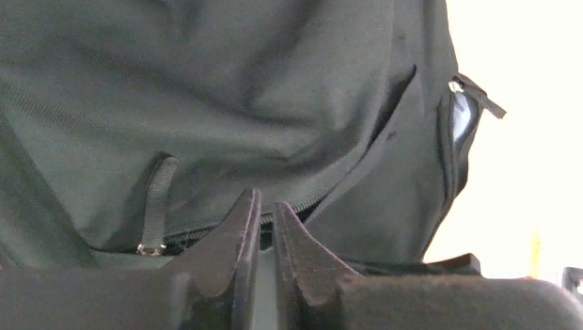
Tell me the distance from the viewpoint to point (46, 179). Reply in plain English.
Point (46, 179) lies at roughly 17.2 centimeters from the camera.
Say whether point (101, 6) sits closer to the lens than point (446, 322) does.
No
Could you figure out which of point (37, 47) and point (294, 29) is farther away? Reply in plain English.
Of point (37, 47) and point (294, 29), the camera is farther from point (294, 29).
